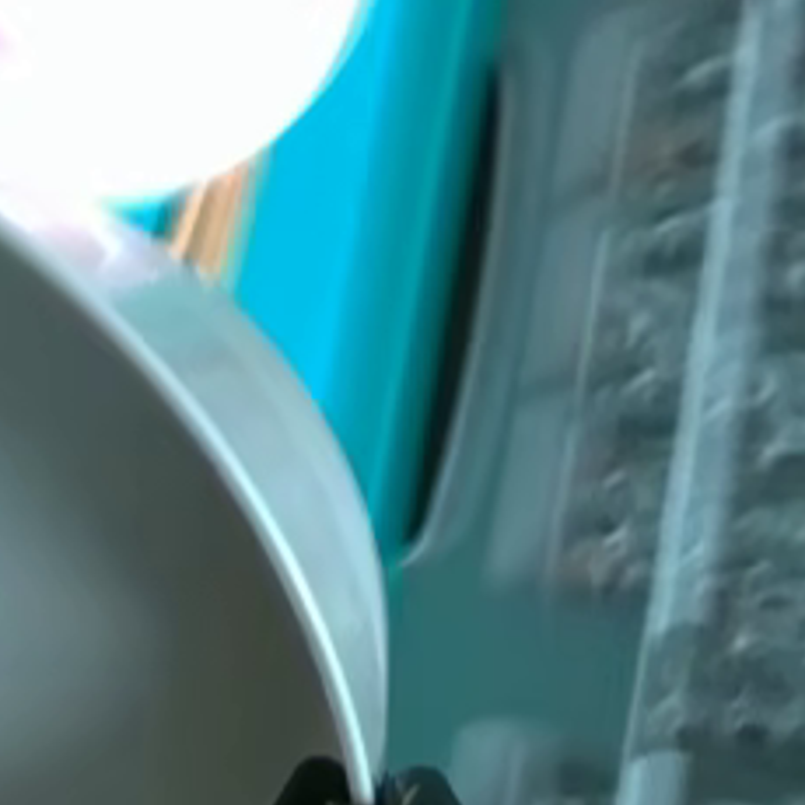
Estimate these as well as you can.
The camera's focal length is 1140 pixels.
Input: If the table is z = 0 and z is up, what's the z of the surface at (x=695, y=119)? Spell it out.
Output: three inches
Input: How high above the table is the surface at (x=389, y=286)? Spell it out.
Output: zero inches
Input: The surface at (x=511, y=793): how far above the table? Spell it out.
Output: two inches
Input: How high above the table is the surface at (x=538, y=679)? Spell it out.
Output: two inches
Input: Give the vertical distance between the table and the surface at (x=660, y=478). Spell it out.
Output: three inches
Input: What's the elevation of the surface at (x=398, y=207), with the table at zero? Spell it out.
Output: zero inches
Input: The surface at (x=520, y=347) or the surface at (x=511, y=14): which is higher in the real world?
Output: the surface at (x=520, y=347)
